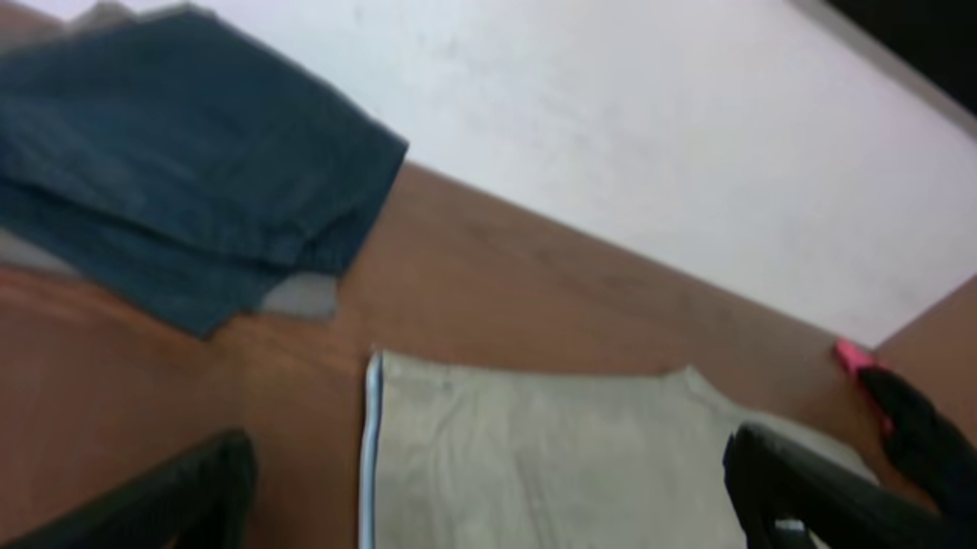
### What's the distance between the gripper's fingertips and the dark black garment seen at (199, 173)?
36.0 cm

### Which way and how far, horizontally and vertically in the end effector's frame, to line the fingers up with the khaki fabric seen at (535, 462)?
right 3.2 cm / down 21.5 cm

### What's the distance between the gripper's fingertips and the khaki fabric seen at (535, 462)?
29.4 cm

